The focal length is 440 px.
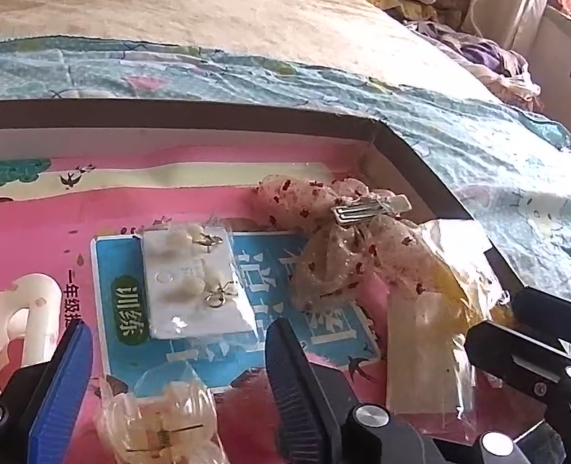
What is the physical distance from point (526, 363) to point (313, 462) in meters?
0.10

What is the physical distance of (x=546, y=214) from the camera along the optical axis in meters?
0.38

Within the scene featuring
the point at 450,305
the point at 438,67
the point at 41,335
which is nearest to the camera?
the point at 41,335

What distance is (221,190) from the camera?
0.814 ft

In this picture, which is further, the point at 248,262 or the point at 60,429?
the point at 248,262

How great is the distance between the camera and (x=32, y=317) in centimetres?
12.5

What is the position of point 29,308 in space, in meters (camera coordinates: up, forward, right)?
(-0.026, 0.127, -0.083)

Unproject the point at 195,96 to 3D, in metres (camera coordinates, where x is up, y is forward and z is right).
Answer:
(0.106, 0.328, -0.067)

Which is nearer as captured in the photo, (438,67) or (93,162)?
(93,162)

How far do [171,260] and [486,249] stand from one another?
0.17m

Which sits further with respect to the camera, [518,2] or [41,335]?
[518,2]

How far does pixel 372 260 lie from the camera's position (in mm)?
208

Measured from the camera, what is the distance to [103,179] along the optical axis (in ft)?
0.74

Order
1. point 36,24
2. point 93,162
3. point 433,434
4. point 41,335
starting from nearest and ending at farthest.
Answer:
point 41,335 < point 433,434 < point 93,162 < point 36,24

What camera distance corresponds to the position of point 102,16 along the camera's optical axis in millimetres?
419

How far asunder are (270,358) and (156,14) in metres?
0.48

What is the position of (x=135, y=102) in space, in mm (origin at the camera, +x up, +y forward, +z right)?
(74, 231, -82)

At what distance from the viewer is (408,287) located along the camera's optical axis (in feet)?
0.67

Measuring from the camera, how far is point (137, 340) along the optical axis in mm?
162

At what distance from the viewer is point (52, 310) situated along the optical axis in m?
0.13

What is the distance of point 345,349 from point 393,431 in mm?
118

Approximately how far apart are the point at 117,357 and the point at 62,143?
0.444ft

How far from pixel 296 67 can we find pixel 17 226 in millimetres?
341
